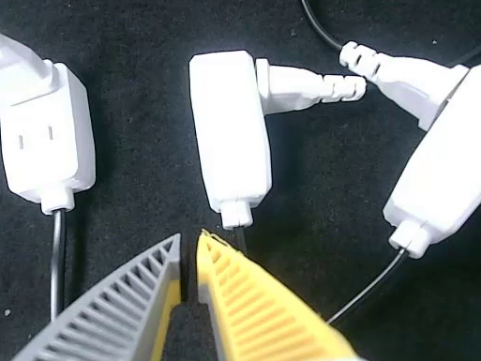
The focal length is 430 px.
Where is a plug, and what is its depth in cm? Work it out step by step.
Location: (47, 138)
Edges: (0, 110), (79, 79)
Size in the image = √((79 − 0)² + (110 − 79)²) = 85 px
Physical size ≈ 3.1 cm
Depth = focal length × physical size / size in the image = 430 × 3.1 / 85 = 15.7 cm
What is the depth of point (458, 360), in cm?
12.6
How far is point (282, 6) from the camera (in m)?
0.170
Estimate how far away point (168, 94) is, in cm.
16.9
